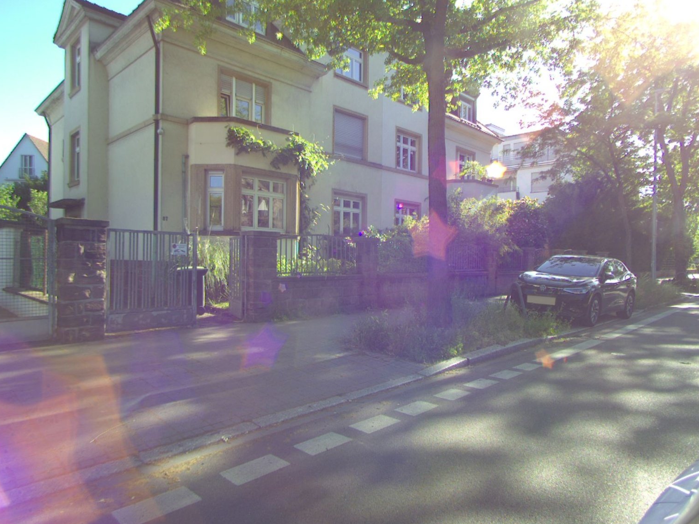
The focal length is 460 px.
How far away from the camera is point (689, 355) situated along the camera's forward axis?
7.71m

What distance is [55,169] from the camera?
66.6 ft

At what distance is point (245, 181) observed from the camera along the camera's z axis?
16.1 m

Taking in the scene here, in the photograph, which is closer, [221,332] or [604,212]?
[221,332]

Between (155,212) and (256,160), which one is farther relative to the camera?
(256,160)

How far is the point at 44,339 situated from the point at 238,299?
3689mm

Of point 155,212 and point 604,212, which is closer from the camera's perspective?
point 155,212

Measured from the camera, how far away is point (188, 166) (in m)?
13.3

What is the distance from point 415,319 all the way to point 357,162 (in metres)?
11.4

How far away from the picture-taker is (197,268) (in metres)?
10.2

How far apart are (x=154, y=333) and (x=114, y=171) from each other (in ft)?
32.9

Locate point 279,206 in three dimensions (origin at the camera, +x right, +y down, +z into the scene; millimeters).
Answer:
(-2494, -1887, 16142)

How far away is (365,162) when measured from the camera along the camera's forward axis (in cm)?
1921

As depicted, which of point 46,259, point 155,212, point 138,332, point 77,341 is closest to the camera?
point 77,341

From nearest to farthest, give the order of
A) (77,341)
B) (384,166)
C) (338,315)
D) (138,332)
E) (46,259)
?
(77,341) → (138,332) → (46,259) → (338,315) → (384,166)

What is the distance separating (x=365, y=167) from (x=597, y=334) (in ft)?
38.1

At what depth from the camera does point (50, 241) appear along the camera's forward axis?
21.5ft

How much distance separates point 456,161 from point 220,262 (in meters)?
16.0

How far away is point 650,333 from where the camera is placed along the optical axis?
32.8 feet

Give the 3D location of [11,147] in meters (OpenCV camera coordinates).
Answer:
(-38.83, -12.71, 49.87)

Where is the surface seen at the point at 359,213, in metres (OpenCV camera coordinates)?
(0.37, -2.00, 19.63)

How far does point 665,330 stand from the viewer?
1041cm

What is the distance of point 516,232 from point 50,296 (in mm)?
22300
